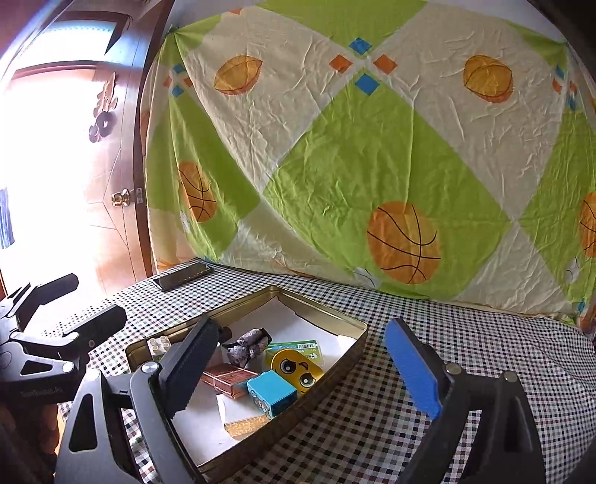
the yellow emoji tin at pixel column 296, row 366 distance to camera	0.223 meters.
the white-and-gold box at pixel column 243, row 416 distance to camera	0.176 meters.
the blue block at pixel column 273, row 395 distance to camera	0.175 meters.
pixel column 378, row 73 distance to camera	0.314 meters.
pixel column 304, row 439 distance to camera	0.181 meters.
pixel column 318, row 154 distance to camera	0.408 meters.
